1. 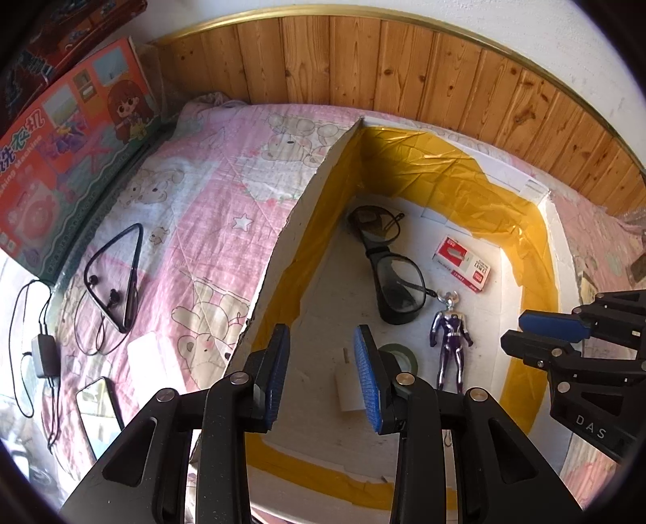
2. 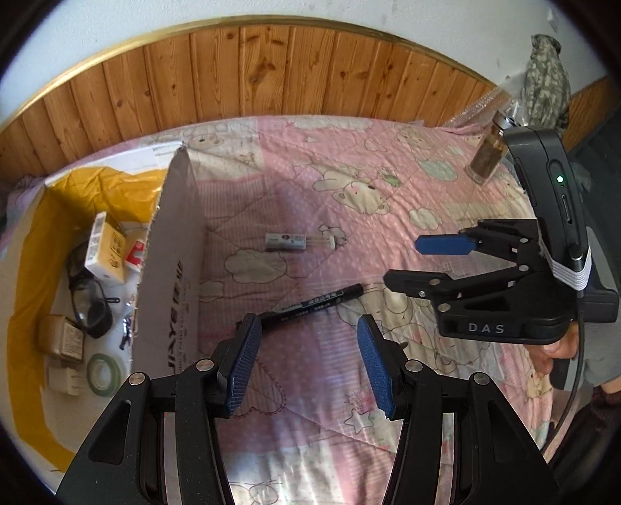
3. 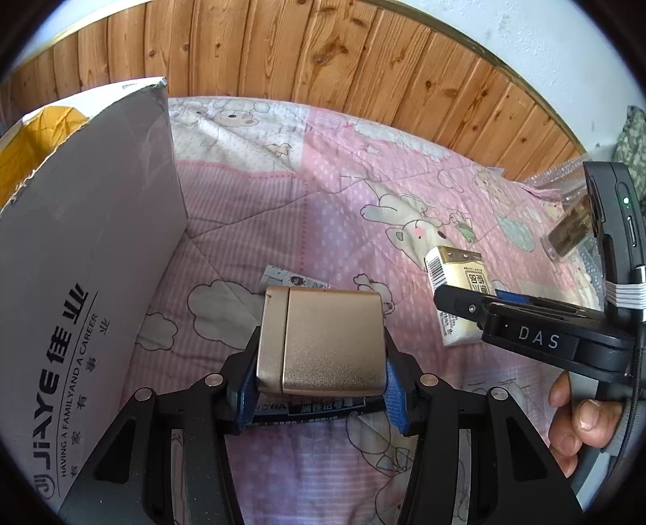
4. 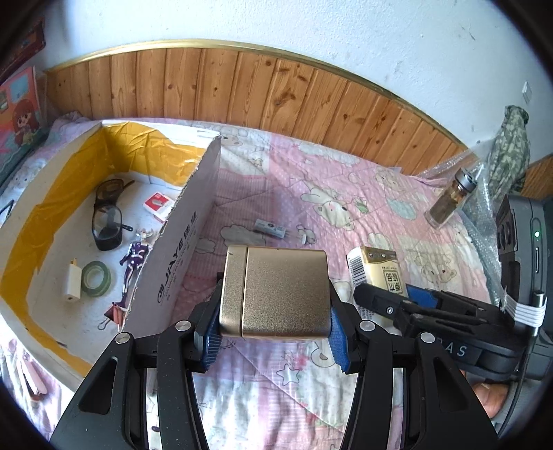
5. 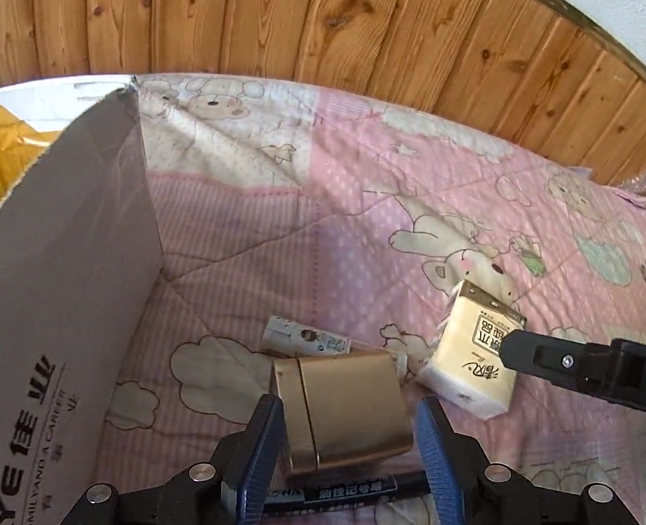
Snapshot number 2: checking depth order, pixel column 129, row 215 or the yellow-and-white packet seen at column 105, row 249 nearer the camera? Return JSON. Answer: {"value": "yellow-and-white packet seen at column 105, row 249"}
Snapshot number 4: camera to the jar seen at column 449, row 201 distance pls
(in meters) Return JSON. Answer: {"value_m": 0.428}
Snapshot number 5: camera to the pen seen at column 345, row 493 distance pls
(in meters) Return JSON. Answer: {"value_m": 0.138}
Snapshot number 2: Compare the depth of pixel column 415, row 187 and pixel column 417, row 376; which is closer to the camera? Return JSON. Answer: {"value": "pixel column 417, row 376"}
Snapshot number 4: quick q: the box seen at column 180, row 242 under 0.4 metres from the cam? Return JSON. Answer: {"value": true}
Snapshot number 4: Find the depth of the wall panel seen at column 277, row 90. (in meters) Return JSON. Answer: {"value_m": 0.449}
